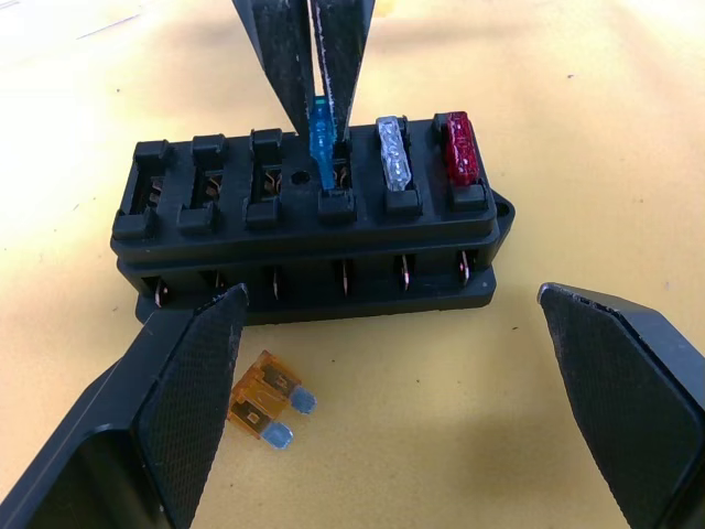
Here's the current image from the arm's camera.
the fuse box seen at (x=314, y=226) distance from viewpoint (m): 0.10
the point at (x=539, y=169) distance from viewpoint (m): 0.14
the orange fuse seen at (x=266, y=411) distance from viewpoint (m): 0.10
